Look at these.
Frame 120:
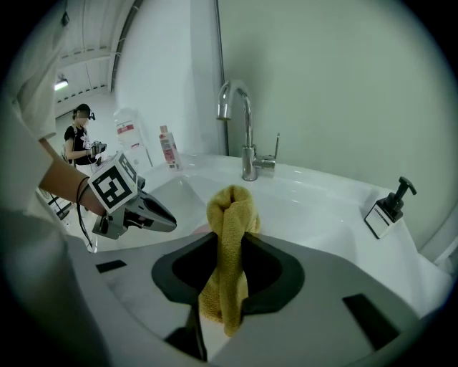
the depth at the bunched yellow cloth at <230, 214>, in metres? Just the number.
0.099
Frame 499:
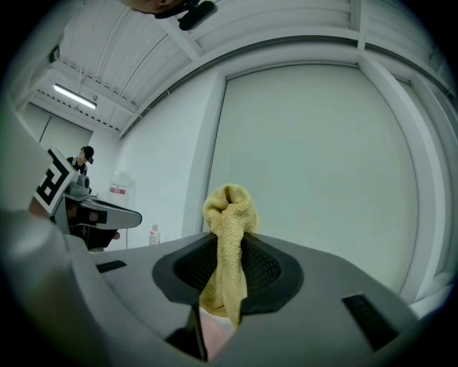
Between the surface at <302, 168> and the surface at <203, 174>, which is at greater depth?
surface at <203, 174>
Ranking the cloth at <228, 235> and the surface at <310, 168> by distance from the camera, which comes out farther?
surface at <310, 168>
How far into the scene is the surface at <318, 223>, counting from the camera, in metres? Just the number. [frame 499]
0.438
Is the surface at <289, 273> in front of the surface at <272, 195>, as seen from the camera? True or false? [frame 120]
true
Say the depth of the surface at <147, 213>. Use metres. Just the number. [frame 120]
0.177
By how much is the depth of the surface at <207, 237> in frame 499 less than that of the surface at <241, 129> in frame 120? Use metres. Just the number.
0.404
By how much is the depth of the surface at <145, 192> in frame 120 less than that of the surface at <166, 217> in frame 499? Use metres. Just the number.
0.452
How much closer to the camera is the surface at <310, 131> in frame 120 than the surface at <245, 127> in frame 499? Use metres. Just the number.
0.421
